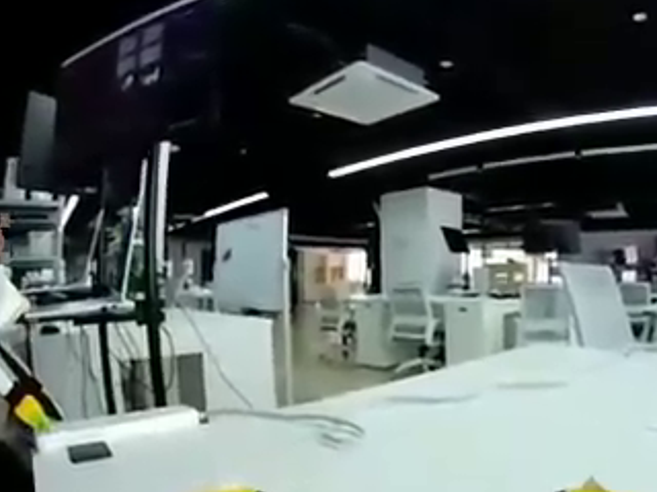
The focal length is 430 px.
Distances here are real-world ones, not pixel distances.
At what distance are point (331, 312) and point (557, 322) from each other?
257.8 centimetres

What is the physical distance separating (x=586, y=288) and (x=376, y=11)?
228.1 cm

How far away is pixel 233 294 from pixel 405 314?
1798 mm

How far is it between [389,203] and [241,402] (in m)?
3.299

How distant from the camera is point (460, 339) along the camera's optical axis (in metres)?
3.605

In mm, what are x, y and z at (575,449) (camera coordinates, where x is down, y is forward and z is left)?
(213, 364, -256)

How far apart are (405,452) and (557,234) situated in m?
4.085

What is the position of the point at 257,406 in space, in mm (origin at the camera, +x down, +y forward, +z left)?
(803, 2082, 382)

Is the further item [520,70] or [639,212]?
[639,212]

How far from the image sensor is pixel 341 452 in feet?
1.388

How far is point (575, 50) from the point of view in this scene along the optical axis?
265.9cm

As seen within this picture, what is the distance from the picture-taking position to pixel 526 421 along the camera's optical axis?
47.4 cm

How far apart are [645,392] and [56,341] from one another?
1.905 meters

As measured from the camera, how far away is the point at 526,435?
0.429 m

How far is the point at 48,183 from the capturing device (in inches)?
49.59

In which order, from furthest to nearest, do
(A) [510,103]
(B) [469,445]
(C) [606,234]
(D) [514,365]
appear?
1. (C) [606,234]
2. (A) [510,103]
3. (D) [514,365]
4. (B) [469,445]

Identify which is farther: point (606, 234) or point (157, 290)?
point (606, 234)

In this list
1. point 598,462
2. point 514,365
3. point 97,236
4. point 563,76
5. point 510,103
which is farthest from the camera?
point 510,103

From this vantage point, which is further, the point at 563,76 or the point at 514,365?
the point at 563,76

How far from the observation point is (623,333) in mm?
1334

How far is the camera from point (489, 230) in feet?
15.606

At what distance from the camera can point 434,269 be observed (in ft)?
15.179

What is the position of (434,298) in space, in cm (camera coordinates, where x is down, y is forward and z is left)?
(47.5, 384.7, -96.1)
